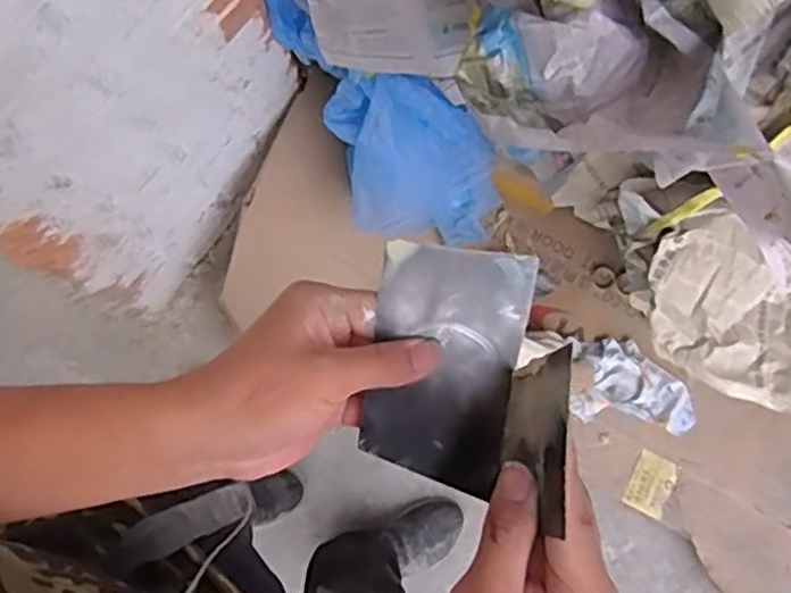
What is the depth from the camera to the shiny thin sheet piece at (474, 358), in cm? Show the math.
Edge pixels: (462, 248), (419, 475)
Real size parallel to the image plane ≈ 11.5 cm
Size in the image = √((462 - 419)² + (475 - 248)²) = 231 px
Focal length ≈ 760 px
Distance from the camera = focal length · real size / size in the image = 760 · 11.5 / 231 = 37.8 cm
